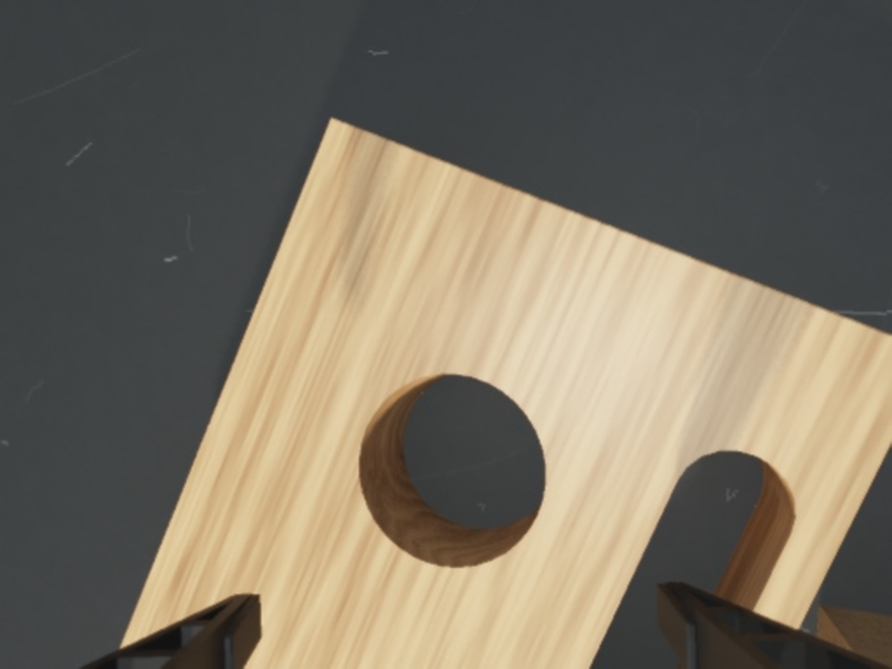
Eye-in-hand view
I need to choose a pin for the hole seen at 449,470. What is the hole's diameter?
46 millimetres

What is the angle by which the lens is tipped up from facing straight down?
15°

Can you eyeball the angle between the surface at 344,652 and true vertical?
90°

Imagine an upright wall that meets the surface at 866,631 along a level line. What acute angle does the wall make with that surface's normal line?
90°

